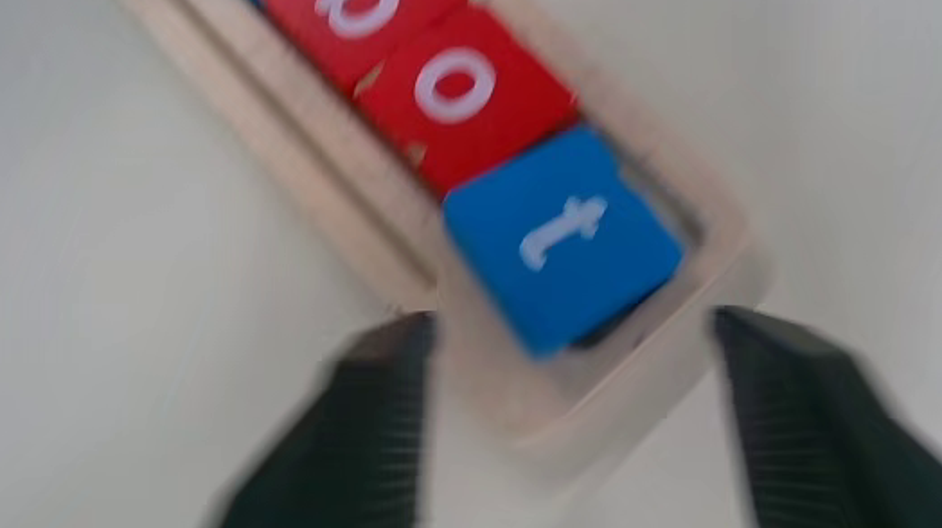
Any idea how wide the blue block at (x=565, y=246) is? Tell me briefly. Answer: Around 0.032m, I'd say.
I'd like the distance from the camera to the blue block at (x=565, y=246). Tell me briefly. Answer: Approximately 0.126m.
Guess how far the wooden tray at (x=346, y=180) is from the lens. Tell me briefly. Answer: About 0.143m.
